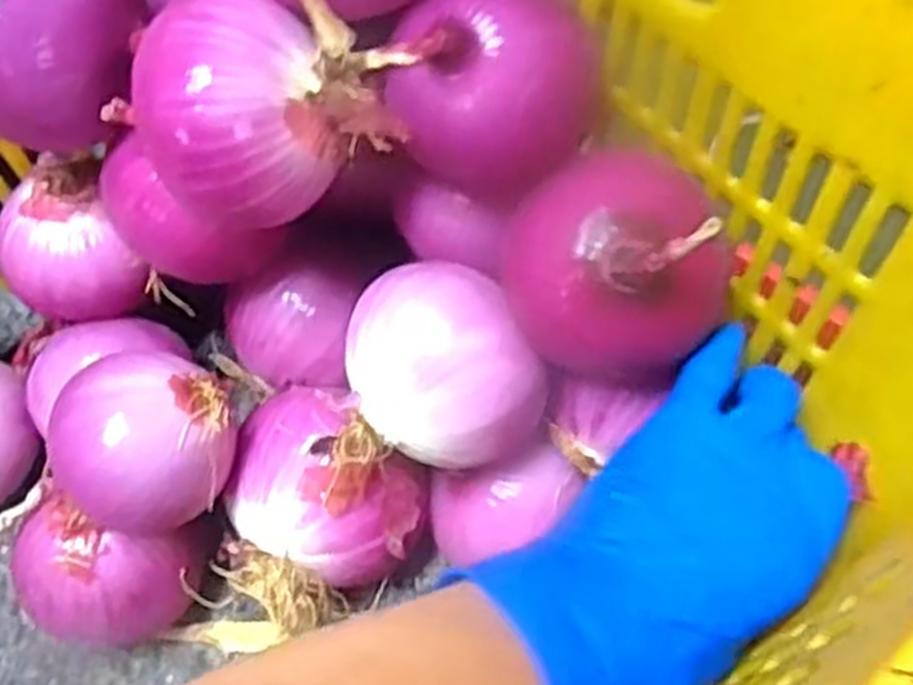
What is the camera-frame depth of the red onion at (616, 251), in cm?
33.5
